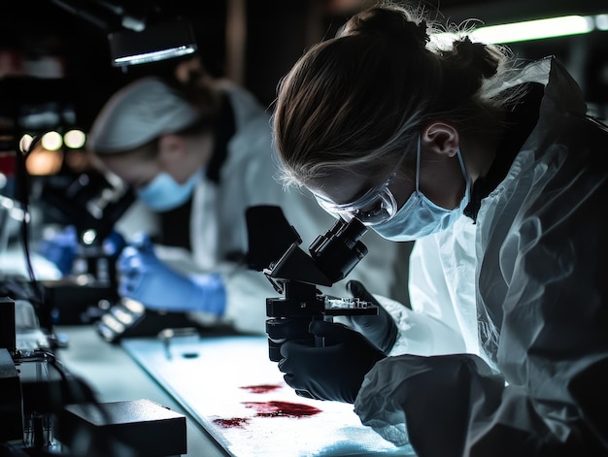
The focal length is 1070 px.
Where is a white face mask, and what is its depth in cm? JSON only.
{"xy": [422, 212], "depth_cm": 140.0}
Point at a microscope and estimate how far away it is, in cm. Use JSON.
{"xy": [302, 274], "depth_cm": 133.5}
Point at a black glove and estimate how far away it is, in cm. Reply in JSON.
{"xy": [329, 363], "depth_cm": 133.7}
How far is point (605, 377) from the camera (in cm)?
118.7
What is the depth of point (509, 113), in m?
1.385
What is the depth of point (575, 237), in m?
1.232
